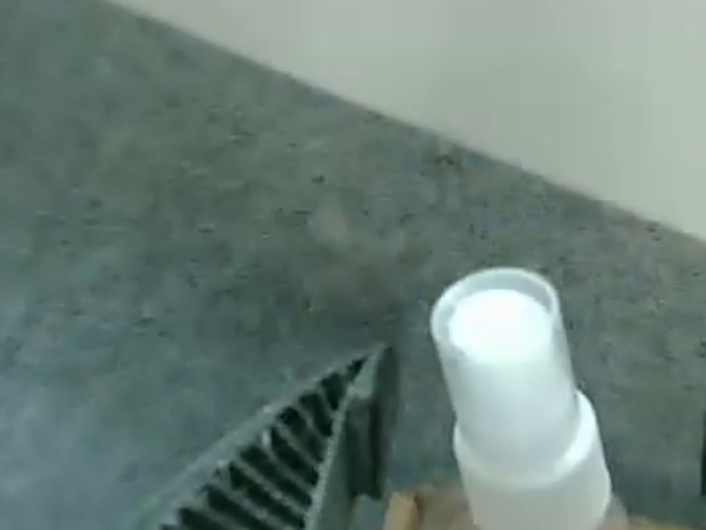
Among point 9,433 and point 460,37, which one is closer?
point 9,433

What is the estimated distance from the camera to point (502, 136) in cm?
34.7

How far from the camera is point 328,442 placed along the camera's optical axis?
10.9 centimetres

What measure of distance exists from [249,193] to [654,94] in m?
0.150

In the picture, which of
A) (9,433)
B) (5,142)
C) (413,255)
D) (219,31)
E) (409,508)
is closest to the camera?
(409,508)

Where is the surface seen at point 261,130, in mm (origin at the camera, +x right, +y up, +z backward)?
(-35, 53, -363)

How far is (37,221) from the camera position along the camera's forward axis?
1.117ft

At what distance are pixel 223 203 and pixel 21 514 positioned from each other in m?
0.121

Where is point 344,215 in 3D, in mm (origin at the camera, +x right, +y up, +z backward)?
(-3, 18, -334)

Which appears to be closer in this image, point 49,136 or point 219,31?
point 49,136

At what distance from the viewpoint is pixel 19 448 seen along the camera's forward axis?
28.8 centimetres

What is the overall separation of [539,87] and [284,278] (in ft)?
0.371

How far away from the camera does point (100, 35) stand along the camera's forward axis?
0.403 meters

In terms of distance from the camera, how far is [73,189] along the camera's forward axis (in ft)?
1.143

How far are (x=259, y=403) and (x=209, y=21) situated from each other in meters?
0.186

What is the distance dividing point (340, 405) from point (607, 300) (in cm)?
21.1

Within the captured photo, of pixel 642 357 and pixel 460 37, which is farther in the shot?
pixel 460 37

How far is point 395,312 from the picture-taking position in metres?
0.308

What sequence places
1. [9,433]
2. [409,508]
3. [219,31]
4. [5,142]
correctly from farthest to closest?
[219,31], [5,142], [9,433], [409,508]

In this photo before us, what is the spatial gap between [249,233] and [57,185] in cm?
7.5

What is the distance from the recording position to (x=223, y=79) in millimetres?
382

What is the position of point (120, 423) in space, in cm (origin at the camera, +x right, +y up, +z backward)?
(-6.8, -4.7, -29.0)

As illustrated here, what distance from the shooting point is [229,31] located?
395 millimetres
